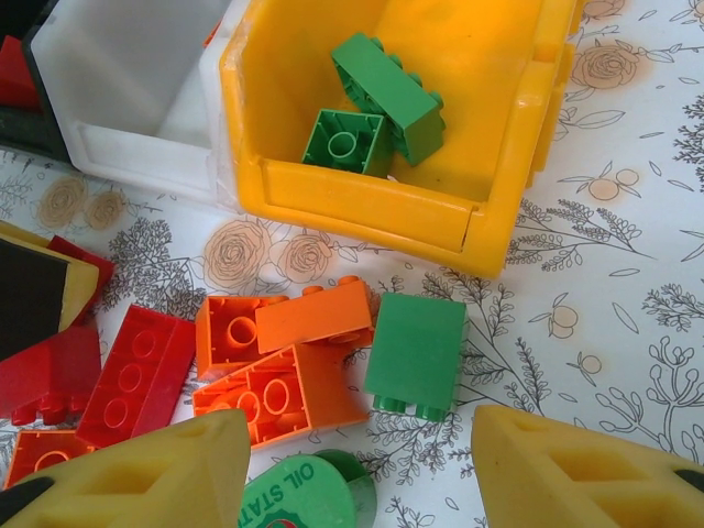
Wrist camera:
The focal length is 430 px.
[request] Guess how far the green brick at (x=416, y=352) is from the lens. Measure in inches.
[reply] 6.1 inches
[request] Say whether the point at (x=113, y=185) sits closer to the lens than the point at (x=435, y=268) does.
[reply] no
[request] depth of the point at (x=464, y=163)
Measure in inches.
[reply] 8.1 inches
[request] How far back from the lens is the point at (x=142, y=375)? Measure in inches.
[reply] 7.7 inches
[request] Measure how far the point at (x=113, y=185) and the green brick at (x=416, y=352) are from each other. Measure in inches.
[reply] 9.1 inches
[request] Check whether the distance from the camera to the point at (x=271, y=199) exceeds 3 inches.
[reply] yes
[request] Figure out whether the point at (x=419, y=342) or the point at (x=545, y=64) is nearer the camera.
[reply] the point at (x=545, y=64)
